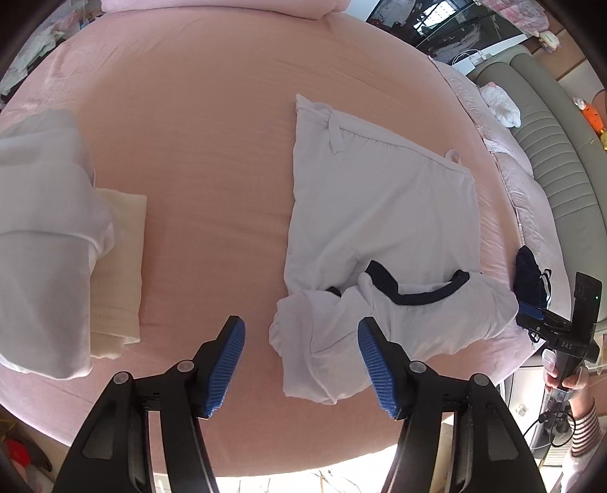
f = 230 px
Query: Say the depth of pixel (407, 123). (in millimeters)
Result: It's 346mm away.
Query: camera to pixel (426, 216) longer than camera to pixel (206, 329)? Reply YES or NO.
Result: YES
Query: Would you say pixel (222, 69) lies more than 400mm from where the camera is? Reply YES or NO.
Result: NO
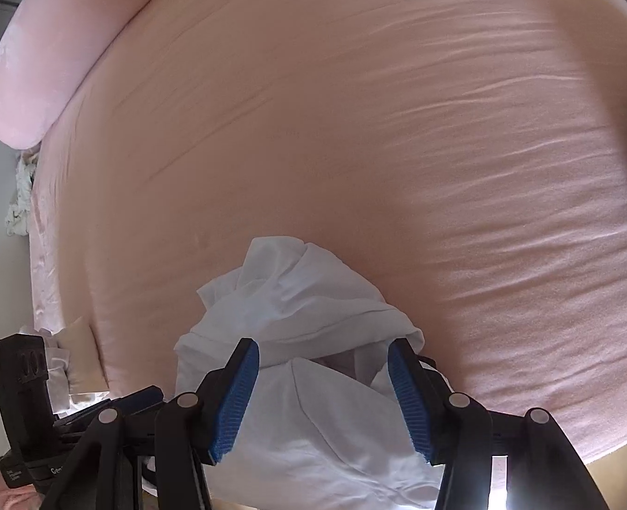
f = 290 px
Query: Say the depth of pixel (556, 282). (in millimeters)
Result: It's 130mm away.
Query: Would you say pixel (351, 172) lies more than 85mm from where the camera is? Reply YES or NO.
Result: YES
